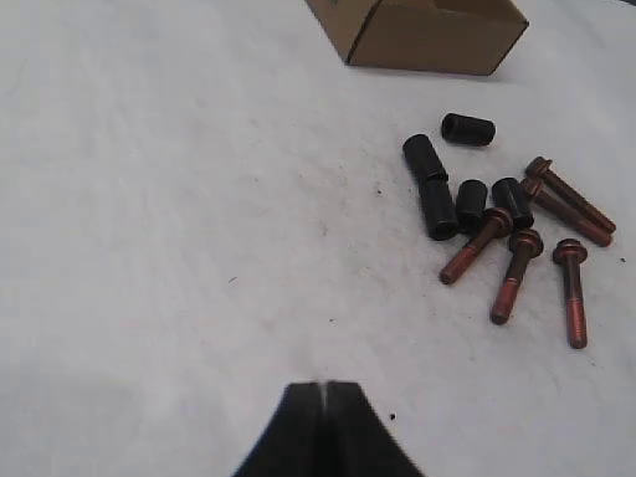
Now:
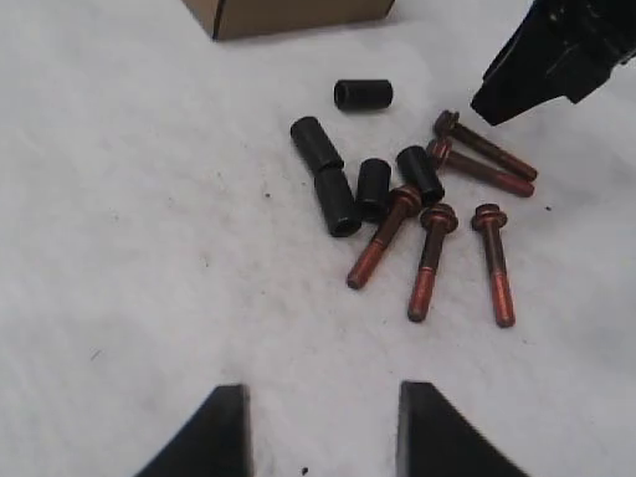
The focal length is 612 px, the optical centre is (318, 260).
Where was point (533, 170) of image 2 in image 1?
[612, 224]
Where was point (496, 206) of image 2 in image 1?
[578, 242]
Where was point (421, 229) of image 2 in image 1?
[507, 250]
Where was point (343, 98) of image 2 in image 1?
[450, 130]
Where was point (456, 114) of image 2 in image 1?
[548, 161]
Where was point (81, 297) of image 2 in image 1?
[223, 234]
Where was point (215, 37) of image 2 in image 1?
[348, 62]
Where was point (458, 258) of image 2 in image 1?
[539, 281]
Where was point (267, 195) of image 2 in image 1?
[379, 192]
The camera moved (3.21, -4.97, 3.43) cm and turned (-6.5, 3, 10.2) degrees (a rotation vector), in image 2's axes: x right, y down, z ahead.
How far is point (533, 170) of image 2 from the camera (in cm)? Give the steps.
Same point in image 1: (612, 224)
Lens distortion: small
Corrected for the turn = (612, 224) rotated by (6.5, -3, -10.2) degrees = (561, 107)
Disparity in y = 107 − 170 = -63 px
Pixels from centre = 107 − 260 = -153 px
Depth = (focal length × move down − pixels from centre × move ahead) ÷ disparity = (612 × (-4.97) − (-153) × 3.43) ÷ (-63) = (-3041.64 − (-524.79)) ÷ (-63) = -2516.85 ÷ (-63) = 39.9 cm
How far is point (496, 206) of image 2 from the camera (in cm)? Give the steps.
Same point in image 1: (578, 242)
Lens distortion: small
Corrected for the turn = (578, 242) rotated by (6.5, -3, -10.2) degrees = (531, 131)
Disparity in y = 131 − 206 = -75 px
Pixels from centre = 131 − 260 = -129 px
Depth = (focal length × move down − pixels from centre × move ahead) ÷ disparity = (612 × (-4.97) − (-129) × 3.43) ÷ (-75) = (-3041.64 − (-442.47)) ÷ (-75) = -2599.17 ÷ (-75) = 34.7 cm
